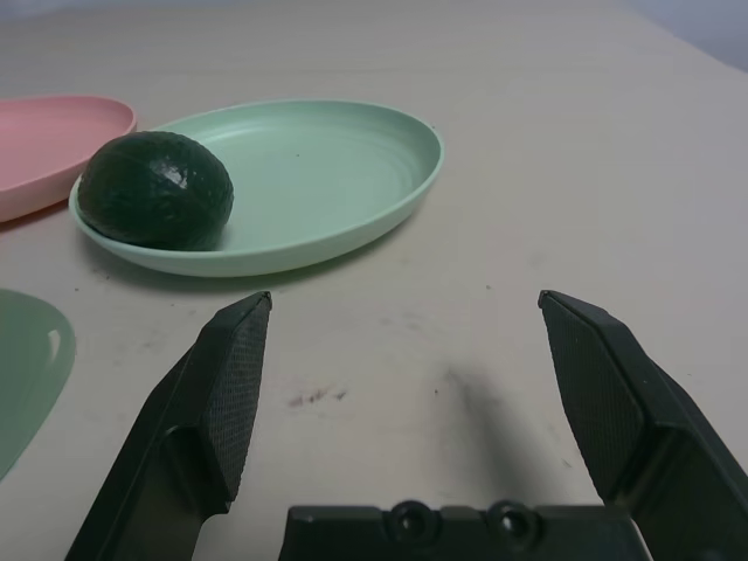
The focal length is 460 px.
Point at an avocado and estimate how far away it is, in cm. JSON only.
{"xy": [153, 191], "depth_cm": 17.2}
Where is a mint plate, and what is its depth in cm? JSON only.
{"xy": [339, 164], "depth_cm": 26.3}
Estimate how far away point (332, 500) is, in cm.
12.5
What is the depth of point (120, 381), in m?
0.16
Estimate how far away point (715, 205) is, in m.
0.22
